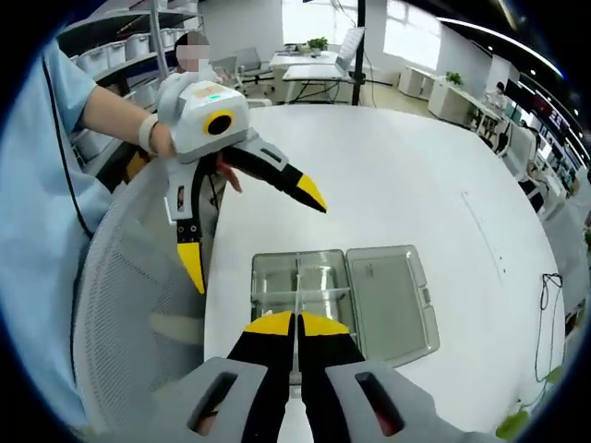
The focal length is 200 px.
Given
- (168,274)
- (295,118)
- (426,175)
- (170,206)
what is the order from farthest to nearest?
(295,118), (426,175), (168,274), (170,206)

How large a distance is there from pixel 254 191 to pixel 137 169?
153.0 cm

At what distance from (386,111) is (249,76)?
3.239m

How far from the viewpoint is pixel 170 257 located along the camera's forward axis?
258mm

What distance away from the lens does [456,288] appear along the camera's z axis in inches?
9.33

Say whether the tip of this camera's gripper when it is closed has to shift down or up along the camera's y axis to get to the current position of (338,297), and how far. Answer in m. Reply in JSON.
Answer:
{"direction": "down", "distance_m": 0.034}

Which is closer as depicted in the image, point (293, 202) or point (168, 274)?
point (168, 274)

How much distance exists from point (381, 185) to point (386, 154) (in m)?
0.131

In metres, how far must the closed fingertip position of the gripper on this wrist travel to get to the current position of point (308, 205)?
0.128

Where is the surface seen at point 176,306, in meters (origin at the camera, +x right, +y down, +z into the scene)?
(-0.189, 0.129, 0.250)

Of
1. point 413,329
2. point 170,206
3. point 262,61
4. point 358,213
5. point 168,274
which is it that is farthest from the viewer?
point 262,61

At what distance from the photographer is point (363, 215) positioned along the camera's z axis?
1.081 ft

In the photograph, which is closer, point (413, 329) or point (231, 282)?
point (413, 329)

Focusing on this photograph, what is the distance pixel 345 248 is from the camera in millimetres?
293

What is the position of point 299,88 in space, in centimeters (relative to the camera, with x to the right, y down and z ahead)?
(4.1, -160.6, 187.1)

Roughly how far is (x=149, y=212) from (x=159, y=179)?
0.052m

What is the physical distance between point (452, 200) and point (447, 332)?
0.300 metres

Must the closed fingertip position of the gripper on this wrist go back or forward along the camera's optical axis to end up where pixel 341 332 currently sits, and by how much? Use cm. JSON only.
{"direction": "back", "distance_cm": 4.4}

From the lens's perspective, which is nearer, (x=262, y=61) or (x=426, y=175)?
(x=426, y=175)

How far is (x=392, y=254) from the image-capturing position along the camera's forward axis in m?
0.254

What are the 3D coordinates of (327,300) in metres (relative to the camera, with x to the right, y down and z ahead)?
(0.042, 0.100, 0.247)

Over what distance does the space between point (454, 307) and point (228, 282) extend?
1.192 ft

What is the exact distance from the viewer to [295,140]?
473 mm

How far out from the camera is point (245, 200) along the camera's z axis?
0.357m

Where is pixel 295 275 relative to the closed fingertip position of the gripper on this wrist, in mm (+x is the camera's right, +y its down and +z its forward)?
(-6, 9, 146)

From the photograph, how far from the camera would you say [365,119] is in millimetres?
562

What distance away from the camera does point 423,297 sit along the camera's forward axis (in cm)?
21.3
